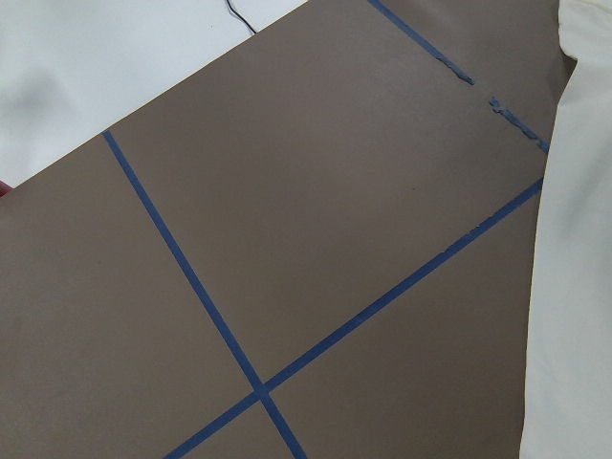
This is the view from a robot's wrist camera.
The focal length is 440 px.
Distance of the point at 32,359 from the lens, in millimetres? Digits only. 484
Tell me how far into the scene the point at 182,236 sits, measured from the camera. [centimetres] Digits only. 51.5
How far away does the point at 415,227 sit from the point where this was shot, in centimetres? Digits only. 47.9
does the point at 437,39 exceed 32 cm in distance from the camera yes
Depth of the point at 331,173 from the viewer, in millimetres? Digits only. 518
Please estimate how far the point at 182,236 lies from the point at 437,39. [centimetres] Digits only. 40.4
